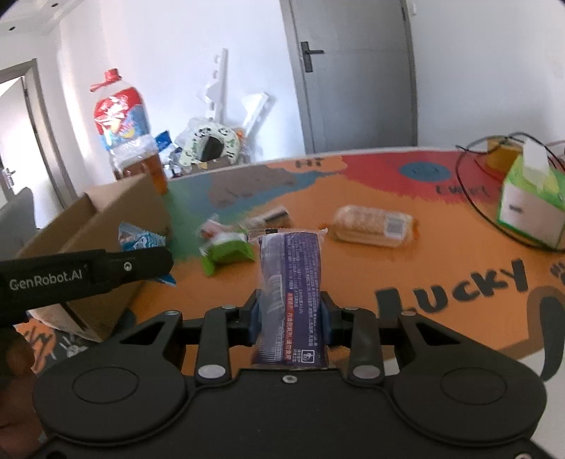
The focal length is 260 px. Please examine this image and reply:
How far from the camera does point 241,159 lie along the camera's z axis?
1.794 metres

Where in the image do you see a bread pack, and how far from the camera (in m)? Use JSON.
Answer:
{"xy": [374, 226], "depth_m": 0.264}

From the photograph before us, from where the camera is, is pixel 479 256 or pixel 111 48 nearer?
pixel 479 256

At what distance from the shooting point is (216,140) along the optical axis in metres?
1.648

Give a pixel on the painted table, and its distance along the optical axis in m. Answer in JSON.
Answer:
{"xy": [353, 268], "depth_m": 0.254}

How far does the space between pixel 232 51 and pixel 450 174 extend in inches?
70.74

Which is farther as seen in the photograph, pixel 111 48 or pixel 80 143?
pixel 80 143

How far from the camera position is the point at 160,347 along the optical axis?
0.208ft

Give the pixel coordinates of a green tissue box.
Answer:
(530, 208)

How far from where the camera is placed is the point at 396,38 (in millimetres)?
1380

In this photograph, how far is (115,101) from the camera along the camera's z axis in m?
0.380

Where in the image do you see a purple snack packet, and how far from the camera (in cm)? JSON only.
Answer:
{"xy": [291, 282], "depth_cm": 13.1}

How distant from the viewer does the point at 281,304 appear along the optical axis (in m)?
0.123

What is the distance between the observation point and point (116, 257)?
0.103 m

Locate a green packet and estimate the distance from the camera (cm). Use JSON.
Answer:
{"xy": [228, 252], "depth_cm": 27.6}

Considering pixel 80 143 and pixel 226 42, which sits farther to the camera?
pixel 80 143

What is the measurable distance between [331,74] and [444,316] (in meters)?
1.857

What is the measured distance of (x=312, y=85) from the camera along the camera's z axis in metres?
1.668

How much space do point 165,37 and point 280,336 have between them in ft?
7.402

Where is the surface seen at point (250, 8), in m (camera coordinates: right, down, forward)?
(-0.274, -1.573, 1.333)

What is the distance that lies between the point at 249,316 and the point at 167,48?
2219 mm

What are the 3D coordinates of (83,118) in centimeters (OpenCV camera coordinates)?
(-204.1, -113.1, 181.5)
